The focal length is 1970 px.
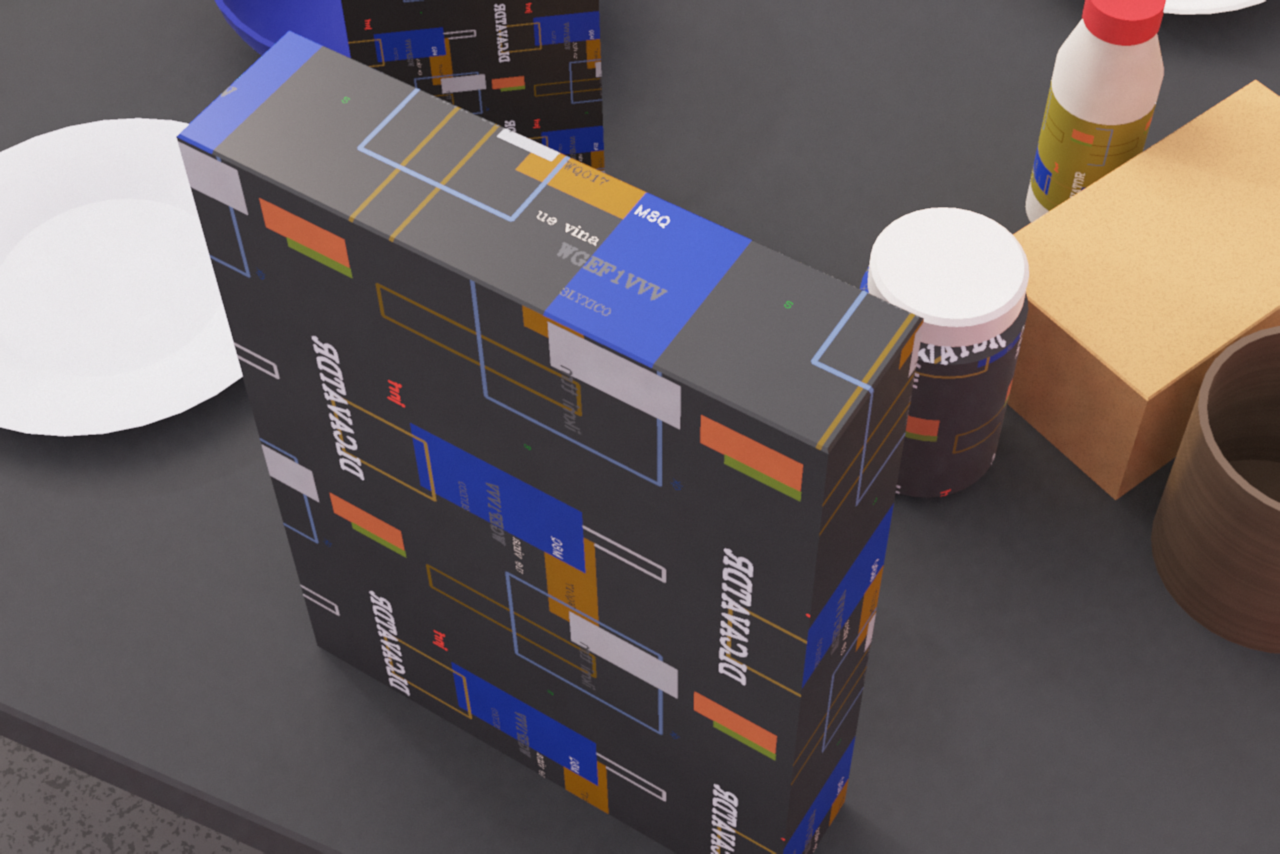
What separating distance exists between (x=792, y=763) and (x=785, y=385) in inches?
6.21

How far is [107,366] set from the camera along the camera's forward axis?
31.80 inches

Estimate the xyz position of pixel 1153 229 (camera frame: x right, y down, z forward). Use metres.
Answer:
(0.199, -0.077, 0.765)

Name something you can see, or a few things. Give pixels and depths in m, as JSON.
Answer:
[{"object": "bottle", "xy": [1097, 100], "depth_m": 0.780}, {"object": "box", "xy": [1150, 289], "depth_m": 0.747}]

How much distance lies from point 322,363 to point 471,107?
0.706 ft

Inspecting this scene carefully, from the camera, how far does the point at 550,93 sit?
0.75 m

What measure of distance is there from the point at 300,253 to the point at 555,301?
0.276ft

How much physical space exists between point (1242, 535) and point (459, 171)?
0.33m

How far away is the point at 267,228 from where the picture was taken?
528mm

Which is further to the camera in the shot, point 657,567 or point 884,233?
point 884,233

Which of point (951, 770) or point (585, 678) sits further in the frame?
point (951, 770)

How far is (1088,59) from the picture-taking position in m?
0.78

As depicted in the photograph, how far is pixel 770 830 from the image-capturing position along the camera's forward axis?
2.046 feet

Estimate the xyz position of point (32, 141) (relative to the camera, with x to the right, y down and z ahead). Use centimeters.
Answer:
(-26.8, -12.6, 87.0)

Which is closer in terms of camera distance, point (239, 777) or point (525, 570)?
point (525, 570)

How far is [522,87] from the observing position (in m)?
0.75

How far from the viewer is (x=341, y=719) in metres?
0.71

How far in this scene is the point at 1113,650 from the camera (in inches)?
28.66
